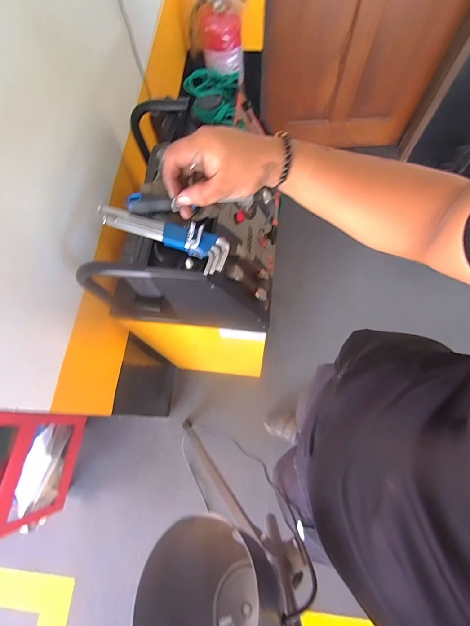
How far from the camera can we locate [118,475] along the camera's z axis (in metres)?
1.31

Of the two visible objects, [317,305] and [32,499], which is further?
[317,305]

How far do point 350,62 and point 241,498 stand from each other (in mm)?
1979

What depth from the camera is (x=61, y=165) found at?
594 millimetres

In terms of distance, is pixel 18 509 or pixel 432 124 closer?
pixel 18 509

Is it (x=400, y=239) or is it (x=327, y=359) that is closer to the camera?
(x=400, y=239)

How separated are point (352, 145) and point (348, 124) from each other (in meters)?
0.19

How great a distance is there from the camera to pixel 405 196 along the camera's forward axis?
12.83 inches

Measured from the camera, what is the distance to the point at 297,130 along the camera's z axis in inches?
58.08

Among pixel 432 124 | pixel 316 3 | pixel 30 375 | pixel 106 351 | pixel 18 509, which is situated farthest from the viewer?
pixel 432 124

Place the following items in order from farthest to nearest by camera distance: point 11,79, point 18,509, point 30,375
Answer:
point 18,509 > point 11,79 > point 30,375

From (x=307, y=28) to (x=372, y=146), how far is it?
72.2cm

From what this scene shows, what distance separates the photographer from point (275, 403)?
50.34 inches

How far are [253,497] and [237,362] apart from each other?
19.69 inches

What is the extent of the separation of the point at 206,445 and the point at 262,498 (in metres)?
0.27

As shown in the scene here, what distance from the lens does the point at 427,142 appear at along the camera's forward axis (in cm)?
148.1

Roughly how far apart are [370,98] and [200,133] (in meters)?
1.82

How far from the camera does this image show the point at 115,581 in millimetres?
1158

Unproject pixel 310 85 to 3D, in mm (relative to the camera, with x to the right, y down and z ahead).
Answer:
(365, -1100, 1413)

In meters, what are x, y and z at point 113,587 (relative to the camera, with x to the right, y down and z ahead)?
(-0.477, 1.077, 1.150)

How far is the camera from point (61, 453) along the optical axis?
1.11 m

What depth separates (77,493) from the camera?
1243mm

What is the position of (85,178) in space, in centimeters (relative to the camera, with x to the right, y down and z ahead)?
(-32.2, -29.0, 63.0)
